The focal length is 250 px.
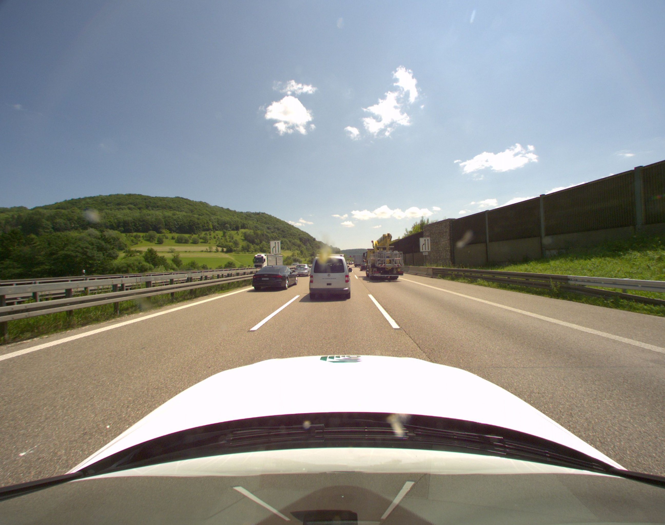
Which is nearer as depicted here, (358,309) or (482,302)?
(358,309)

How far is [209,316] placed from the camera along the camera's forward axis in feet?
23.7

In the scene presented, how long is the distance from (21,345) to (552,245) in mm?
23821

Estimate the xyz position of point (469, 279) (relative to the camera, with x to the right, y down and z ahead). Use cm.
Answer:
(890, 122, 1680)

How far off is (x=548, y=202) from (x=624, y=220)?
174 inches

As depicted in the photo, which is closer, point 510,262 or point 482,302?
point 482,302

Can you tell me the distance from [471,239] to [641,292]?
57.2ft

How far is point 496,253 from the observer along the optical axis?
21.3m

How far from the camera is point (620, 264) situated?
1113 cm

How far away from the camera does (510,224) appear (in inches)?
784

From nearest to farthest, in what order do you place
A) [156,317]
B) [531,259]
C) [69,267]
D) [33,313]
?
[33,313] → [156,317] → [531,259] → [69,267]

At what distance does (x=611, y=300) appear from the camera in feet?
26.1

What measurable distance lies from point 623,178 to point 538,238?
5507mm

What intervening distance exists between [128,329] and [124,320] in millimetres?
1262

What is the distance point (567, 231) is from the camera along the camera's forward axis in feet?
51.5

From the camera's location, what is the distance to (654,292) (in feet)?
23.7

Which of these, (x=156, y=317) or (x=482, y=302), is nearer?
(x=156, y=317)

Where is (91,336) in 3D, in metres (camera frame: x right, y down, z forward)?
(-5.24, 1.60, 5.31)

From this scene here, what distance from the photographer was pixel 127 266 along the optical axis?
2927 inches

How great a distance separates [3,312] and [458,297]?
12.9 m

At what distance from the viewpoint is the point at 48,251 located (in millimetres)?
69948

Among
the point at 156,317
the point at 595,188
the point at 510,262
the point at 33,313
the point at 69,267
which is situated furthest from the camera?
the point at 69,267

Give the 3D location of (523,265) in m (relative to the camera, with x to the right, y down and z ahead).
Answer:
(12.33, 0.29, 16.48)
